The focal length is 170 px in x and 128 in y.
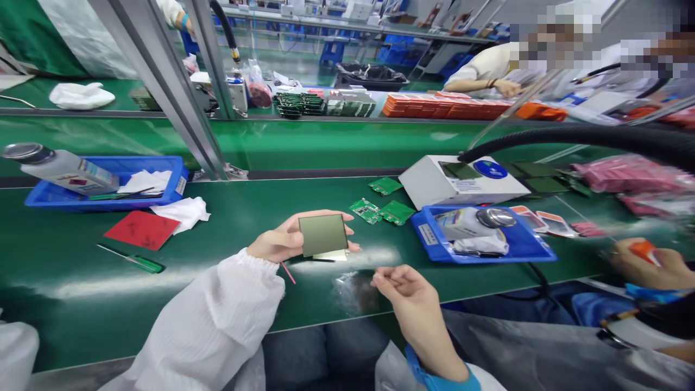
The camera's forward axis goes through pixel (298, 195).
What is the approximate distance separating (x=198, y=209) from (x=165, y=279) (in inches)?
5.99

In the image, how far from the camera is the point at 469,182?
326mm

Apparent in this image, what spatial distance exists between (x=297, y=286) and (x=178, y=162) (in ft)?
1.24

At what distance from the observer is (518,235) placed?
357 millimetres

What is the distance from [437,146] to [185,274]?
1781 mm

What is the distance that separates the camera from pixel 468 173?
1.134 feet

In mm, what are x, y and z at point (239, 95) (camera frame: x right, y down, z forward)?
(-186, -418, 545)

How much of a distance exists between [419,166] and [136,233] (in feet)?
1.90

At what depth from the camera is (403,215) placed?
1.246 ft

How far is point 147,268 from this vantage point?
0.27 m

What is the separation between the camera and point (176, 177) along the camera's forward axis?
1.079ft

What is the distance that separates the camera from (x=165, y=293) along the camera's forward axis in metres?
0.26

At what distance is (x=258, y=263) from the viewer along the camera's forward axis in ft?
0.74

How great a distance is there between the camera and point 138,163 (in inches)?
14.38

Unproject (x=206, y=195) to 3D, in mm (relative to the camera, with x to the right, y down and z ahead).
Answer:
(-202, -2, 377)

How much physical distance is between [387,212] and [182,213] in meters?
0.42

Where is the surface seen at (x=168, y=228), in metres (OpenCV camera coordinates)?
(-0.241, 0.080, 0.320)
